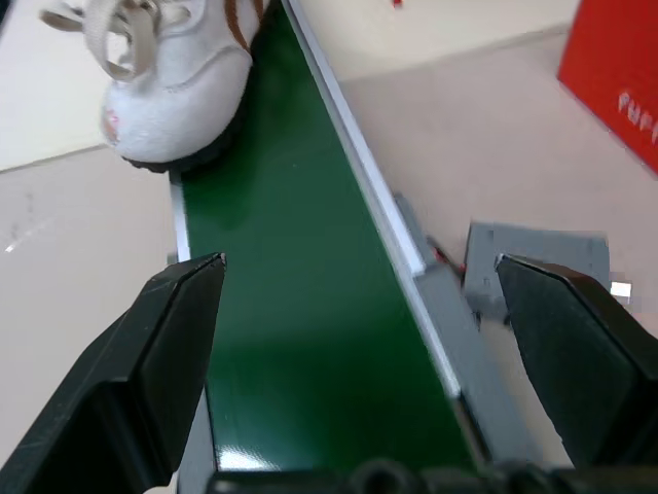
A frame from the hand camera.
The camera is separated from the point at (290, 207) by 17.1 centimeters.
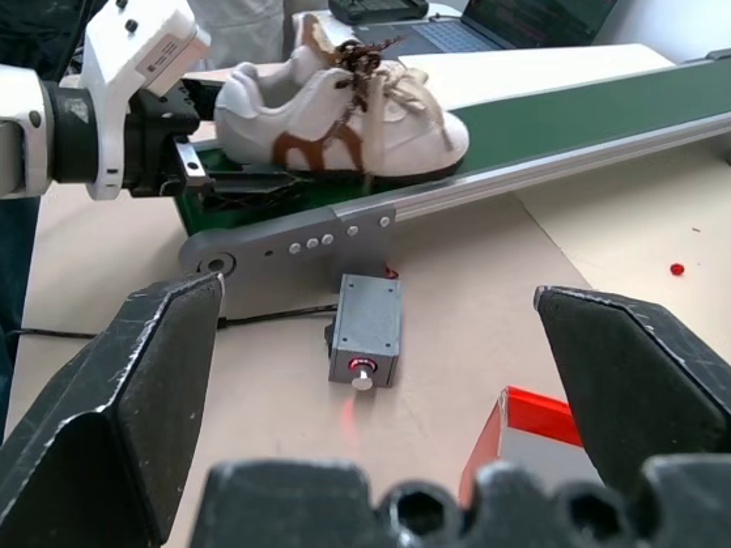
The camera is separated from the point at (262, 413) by 28.4 centimeters.
